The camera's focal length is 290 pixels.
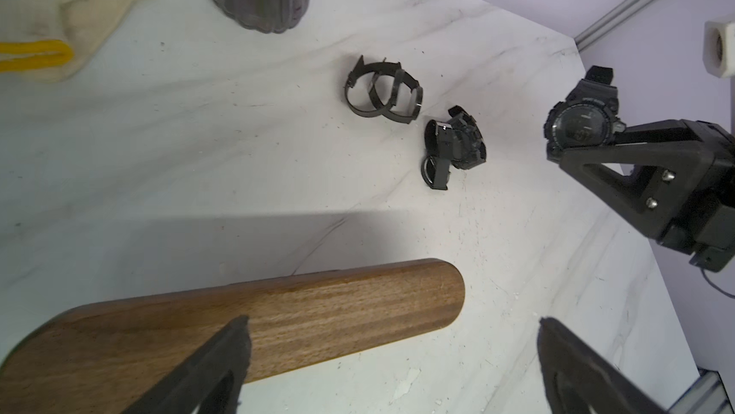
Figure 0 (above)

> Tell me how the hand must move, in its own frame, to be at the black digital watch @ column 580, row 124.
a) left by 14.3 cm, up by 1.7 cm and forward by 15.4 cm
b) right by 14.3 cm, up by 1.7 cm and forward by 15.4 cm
b)
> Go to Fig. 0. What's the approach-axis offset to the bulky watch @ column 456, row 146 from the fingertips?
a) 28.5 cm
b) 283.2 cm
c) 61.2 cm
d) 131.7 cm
a)
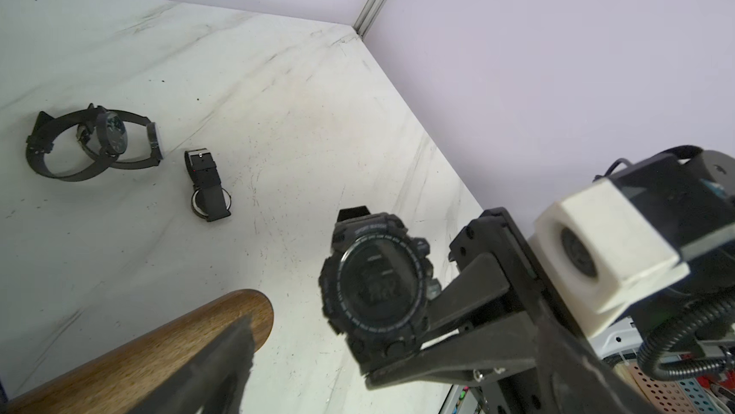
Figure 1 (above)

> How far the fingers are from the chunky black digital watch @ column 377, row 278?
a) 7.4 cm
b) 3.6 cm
b)
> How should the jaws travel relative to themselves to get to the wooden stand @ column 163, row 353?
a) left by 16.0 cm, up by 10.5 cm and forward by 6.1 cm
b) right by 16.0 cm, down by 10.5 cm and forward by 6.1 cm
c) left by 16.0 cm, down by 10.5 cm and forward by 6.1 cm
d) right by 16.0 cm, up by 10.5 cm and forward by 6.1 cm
c)
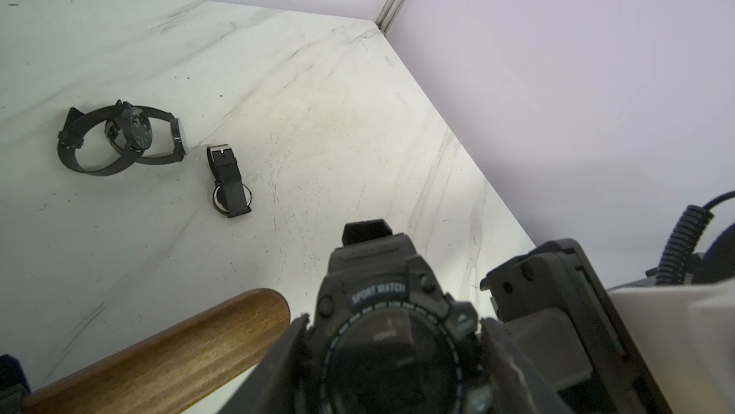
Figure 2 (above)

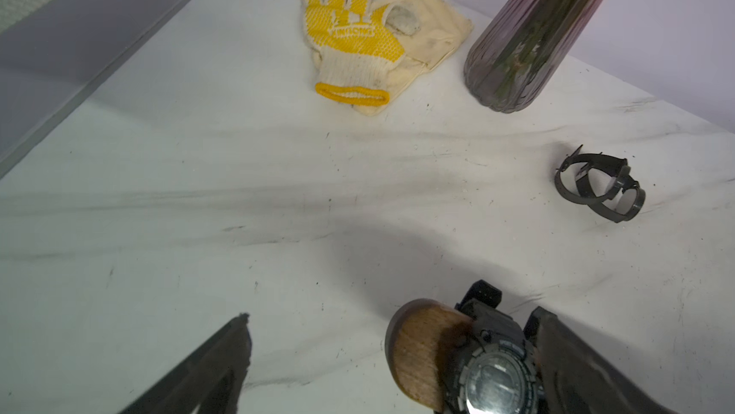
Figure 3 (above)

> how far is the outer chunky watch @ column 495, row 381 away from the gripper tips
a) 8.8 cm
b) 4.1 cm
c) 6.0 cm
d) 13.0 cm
a)
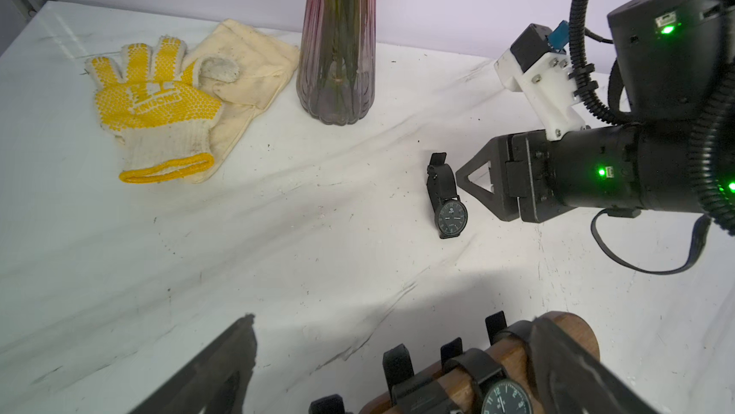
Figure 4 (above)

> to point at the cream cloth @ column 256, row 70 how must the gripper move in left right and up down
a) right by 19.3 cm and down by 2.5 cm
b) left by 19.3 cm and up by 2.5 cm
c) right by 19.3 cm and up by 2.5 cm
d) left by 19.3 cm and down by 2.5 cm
b)
